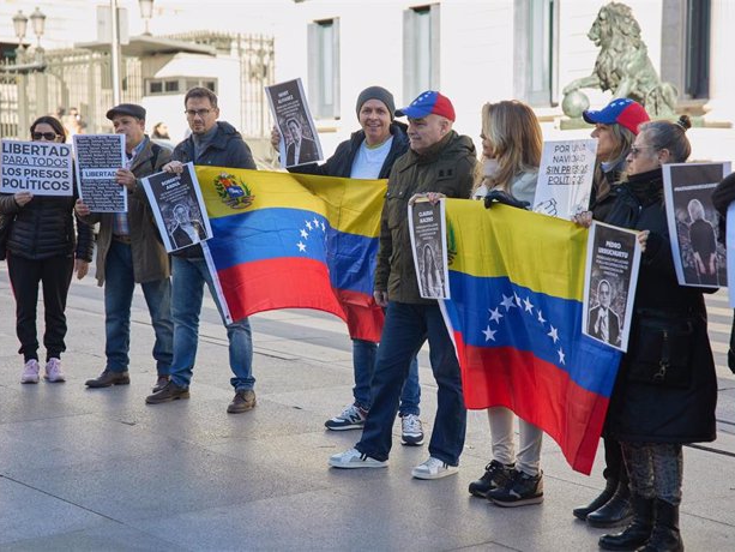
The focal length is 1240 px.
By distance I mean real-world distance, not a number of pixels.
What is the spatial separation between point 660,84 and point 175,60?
737 inches

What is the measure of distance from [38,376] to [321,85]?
24395 mm

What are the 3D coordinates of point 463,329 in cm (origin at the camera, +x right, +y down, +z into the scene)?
(48, 27, 617)

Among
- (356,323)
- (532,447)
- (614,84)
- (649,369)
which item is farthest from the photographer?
(614,84)

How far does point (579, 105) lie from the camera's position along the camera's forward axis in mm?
22393

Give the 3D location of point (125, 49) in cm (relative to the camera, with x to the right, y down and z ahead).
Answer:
(-720, -672, 3687)

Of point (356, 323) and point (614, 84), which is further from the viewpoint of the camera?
point (614, 84)

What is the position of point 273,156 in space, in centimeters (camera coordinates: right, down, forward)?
(-243, -309, 3216)

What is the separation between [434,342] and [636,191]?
157 cm

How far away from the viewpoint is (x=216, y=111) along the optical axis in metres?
8.12

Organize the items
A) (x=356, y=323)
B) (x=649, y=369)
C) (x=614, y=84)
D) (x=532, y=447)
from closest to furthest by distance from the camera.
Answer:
(x=649, y=369) < (x=532, y=447) < (x=356, y=323) < (x=614, y=84)

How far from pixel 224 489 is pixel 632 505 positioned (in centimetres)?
202

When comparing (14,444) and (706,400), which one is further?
(14,444)

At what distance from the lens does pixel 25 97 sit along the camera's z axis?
3628 cm

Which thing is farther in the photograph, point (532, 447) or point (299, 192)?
point (299, 192)

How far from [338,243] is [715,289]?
126 inches

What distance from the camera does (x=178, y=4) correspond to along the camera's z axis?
50120 millimetres

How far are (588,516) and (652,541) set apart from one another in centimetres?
55

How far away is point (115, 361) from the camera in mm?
8850

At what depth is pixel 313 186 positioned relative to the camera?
780 centimetres

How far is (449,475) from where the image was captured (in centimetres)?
648

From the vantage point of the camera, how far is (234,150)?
8.04 metres

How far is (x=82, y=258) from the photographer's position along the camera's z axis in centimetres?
894
